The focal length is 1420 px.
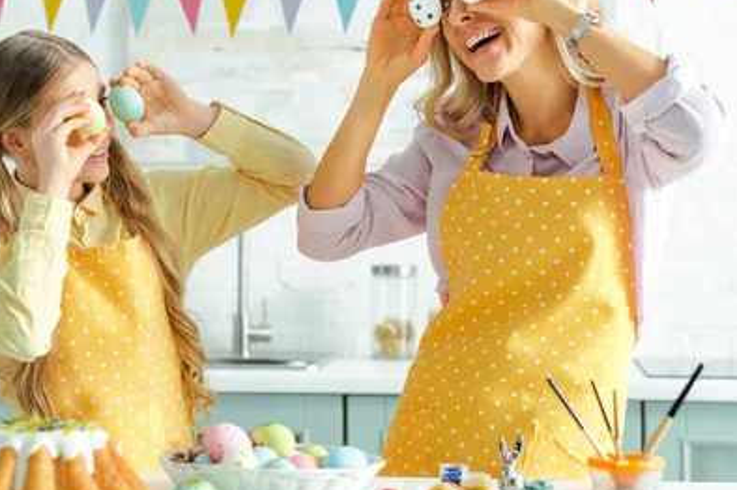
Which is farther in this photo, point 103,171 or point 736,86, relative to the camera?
point 736,86

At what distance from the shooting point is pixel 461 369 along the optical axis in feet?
6.34

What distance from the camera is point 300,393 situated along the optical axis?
296cm

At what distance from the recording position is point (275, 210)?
7.19 ft

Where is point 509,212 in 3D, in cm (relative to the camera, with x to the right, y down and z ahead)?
(19, -4, 195)

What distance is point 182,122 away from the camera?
2.17 m

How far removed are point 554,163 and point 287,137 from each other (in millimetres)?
428

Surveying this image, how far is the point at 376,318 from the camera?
3372 millimetres

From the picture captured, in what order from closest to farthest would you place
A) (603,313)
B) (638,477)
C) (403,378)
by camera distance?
(638,477) → (603,313) → (403,378)

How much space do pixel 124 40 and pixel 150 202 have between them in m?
1.47

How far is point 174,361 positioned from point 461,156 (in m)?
0.52

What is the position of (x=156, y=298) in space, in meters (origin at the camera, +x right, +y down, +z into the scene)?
(-0.30, 0.08, 2.02)

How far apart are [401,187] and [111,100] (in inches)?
17.7

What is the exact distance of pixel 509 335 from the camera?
74.8 inches

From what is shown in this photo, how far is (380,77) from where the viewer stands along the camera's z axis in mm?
2111

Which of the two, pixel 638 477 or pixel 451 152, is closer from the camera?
pixel 638 477

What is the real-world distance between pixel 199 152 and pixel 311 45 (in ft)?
1.23

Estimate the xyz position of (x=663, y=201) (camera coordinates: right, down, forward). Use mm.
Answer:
(404, -61, 1974)

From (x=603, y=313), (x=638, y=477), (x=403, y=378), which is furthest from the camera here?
(x=403, y=378)

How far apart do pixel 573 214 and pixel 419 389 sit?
12.6 inches

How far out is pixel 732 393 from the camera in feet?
9.48

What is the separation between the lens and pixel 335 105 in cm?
340

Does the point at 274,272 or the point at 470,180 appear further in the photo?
the point at 274,272
